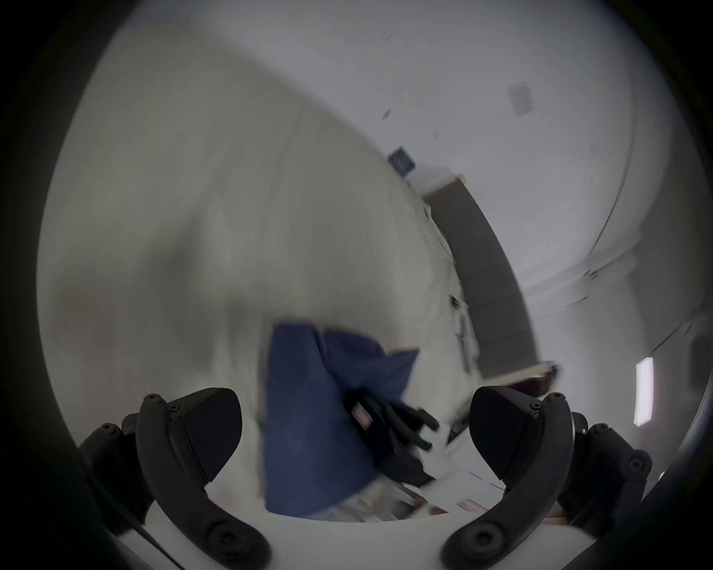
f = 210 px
> Measured from the camera, is the surface at [258, 176] farther than the surface at [298, 132]? Yes or no?
No.
> What's the camera's distance to the surface at [448, 272]? Give it in centimetres.
87
> I want to know how far the surface at [241, 165] is from the camera. Give it in centimetres.
22
> Which one is more distant from the lens: the surface at [459, 292] or the surface at [383, 322]?
surface at [459, 292]
> Along the viewing direction, how far away is the surface at [432, 292]? Give it in centimetres.
61
> What's the distance between the surface at [459, 292] and the surface at [432, 292]? Give it in centimetres.
35
